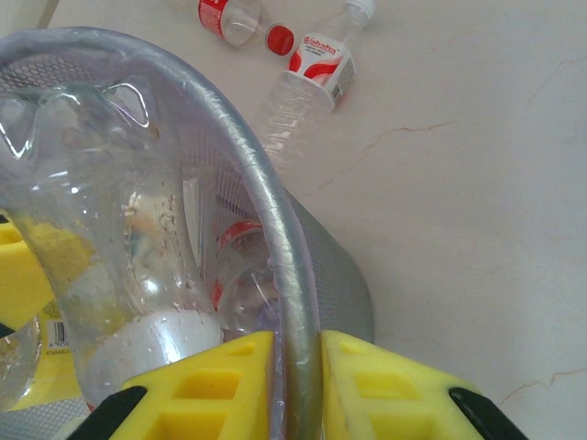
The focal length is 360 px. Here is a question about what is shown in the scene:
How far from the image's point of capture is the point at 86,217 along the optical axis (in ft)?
0.529

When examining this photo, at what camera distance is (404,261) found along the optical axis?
1.140ft

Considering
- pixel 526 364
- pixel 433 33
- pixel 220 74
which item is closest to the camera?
pixel 526 364

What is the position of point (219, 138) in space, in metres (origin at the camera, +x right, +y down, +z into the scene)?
(-0.021, -0.024, 0.105)

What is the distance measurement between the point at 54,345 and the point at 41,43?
0.163m

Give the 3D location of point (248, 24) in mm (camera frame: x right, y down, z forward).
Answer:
(-52, -235, 430)

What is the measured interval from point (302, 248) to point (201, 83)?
0.061 meters

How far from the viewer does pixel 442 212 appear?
1.132ft

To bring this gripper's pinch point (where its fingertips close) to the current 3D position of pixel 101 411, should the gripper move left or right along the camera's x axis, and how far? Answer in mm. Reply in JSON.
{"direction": "left", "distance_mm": 31}

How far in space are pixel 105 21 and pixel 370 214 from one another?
0.544m

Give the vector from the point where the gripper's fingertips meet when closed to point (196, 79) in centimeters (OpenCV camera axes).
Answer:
(-3.1, -7.7, 1.7)

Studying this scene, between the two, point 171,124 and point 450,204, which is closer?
point 171,124

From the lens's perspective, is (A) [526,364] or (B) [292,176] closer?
(A) [526,364]

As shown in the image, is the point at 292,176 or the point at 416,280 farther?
the point at 292,176

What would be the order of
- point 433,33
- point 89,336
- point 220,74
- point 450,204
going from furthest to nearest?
point 220,74 → point 433,33 → point 450,204 → point 89,336

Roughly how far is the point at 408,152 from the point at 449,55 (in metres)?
0.115

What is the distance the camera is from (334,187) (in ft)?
1.273

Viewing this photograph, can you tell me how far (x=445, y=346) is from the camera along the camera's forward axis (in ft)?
1.048

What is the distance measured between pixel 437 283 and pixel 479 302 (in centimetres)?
3.7

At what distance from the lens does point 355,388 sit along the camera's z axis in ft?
0.208

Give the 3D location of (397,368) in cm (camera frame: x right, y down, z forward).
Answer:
(2.1, 2.9, 7.0)

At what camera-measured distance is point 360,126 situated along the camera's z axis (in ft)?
1.288

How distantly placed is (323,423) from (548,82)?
39.1 cm

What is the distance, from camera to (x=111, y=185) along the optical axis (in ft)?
0.539

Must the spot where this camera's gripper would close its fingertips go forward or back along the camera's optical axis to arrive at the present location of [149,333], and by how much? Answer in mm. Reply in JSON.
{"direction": "forward", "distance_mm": 66}

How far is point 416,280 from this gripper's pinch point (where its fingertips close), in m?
0.273

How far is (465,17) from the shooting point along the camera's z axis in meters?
0.379
